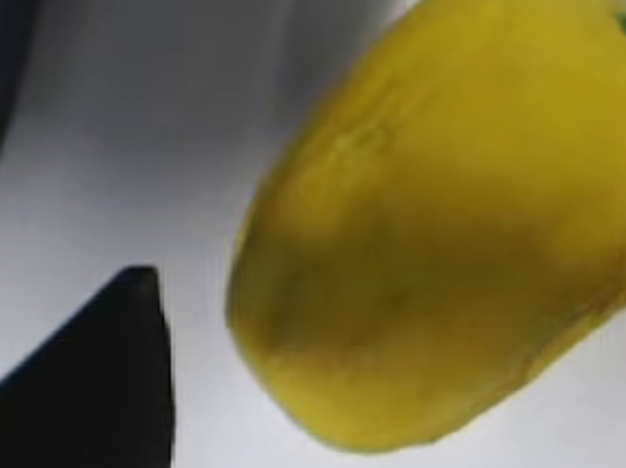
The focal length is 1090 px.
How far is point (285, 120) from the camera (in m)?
0.175
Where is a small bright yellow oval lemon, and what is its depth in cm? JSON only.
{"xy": [473, 205], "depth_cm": 12.0}
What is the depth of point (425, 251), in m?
0.122
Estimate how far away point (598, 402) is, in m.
0.166
